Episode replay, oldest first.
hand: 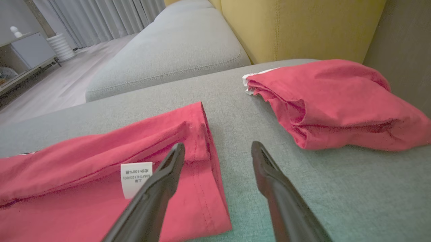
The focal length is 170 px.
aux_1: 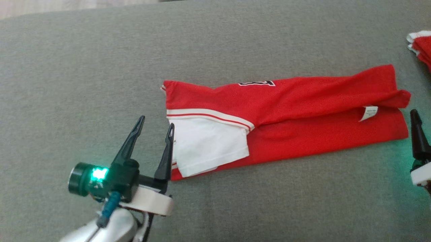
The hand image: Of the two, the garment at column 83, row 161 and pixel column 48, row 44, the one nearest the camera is the garment at column 83, row 161.
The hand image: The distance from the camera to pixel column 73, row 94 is 1434 mm.
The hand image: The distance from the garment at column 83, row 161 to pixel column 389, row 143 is 287 mm.
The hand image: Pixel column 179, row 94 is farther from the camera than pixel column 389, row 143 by 143 mm.
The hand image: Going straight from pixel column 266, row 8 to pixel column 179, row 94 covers 331 mm.
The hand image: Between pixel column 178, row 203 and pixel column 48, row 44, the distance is 3282 mm.
